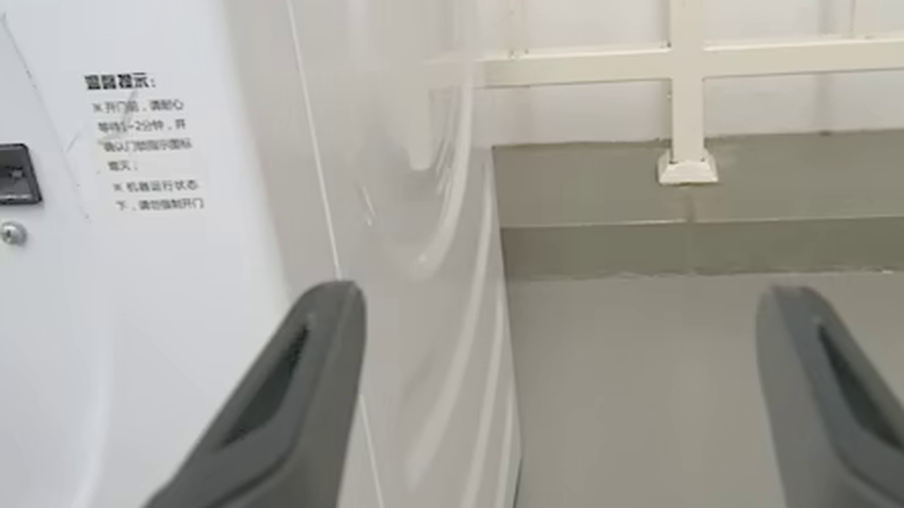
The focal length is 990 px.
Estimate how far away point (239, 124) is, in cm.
30.3
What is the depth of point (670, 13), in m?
1.060
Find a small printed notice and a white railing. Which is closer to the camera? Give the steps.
Small printed notice: at (148, 134), depth: about 30.6 cm
White railing: at (571, 67), depth: about 109.9 cm
Depths: 30.6 < 109.9
Closer to the camera: small printed notice
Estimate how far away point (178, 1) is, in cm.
28.9
